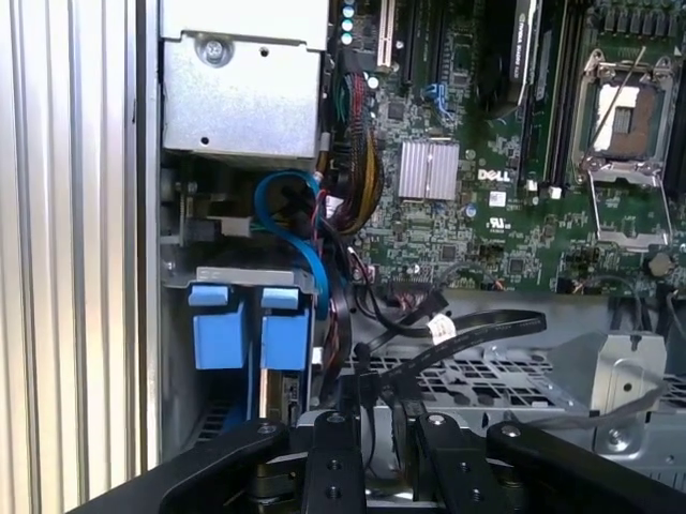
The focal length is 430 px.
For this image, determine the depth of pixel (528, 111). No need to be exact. 32 cm
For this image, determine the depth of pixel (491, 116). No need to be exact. 28 cm
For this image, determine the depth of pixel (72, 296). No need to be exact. 33 cm
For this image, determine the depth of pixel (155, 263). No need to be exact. 18 cm
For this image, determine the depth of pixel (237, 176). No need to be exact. 26 cm
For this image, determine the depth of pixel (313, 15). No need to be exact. 17 cm
